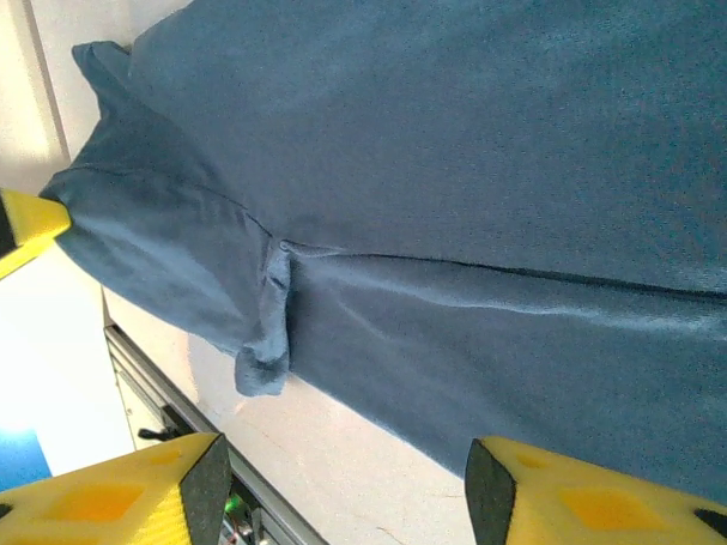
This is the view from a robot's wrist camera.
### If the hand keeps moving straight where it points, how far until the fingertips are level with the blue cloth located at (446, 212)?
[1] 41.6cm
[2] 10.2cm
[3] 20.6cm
[2]

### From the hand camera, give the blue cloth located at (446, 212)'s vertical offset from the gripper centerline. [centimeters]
1.8cm up

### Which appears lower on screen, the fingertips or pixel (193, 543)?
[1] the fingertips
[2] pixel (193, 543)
[2]

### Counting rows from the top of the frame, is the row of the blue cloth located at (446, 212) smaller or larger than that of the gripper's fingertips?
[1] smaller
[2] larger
[1]

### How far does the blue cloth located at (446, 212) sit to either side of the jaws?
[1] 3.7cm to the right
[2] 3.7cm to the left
[1]

